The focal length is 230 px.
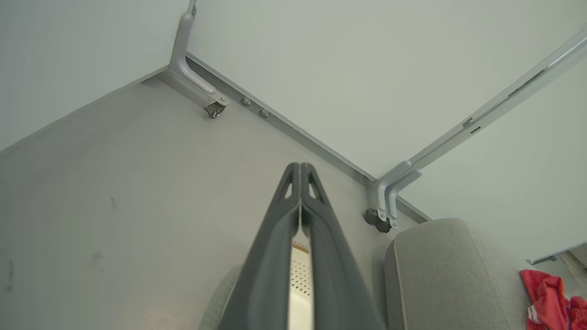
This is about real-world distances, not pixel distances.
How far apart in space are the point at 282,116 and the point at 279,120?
6.7cm

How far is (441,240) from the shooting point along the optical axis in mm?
594

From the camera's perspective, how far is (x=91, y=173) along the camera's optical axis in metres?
0.48

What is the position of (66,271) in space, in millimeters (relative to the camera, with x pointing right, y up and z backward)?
(-396, -199, -364)

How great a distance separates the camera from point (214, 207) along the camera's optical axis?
0.58 meters

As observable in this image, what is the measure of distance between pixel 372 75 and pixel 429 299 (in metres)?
0.65

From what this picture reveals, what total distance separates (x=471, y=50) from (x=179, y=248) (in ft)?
3.10

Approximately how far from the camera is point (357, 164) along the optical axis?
3.167ft

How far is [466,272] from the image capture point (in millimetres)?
501

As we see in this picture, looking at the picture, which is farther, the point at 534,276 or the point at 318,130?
the point at 318,130

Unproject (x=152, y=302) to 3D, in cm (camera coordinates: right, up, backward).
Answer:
(-26.4, -27.3, -40.4)

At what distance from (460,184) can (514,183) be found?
0.675 ft

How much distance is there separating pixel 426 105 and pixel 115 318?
38.47 inches

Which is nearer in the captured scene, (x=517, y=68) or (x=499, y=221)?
(x=517, y=68)

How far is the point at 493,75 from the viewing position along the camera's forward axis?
0.67 meters

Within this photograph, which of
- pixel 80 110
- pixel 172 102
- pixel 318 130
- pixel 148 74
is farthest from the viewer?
pixel 318 130

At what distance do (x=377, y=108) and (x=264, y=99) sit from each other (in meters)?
0.42

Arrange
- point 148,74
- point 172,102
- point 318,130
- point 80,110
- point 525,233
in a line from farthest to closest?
1. point 525,233
2. point 318,130
3. point 172,102
4. point 148,74
5. point 80,110

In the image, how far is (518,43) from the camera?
0.60 m

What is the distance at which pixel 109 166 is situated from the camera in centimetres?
50.5

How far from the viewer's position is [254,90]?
83.3 cm

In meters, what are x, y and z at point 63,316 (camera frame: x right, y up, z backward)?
(-0.372, -0.258, -0.328)

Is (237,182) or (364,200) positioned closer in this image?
(237,182)
